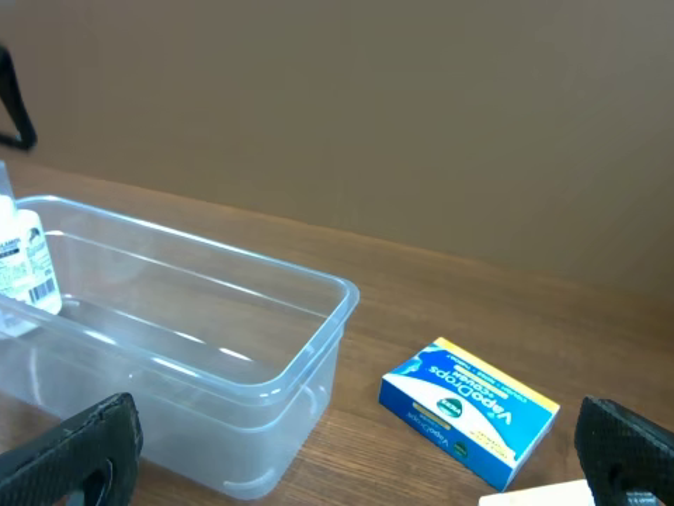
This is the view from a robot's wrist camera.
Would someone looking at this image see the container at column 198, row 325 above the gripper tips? yes
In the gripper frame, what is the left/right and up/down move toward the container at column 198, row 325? 152 millimetres to the left; 152 millimetres down
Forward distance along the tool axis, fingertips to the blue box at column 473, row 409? 181 millimetres
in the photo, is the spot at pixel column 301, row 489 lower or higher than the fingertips lower
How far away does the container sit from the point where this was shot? 396 millimetres
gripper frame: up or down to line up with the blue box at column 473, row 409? down
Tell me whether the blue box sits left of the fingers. no
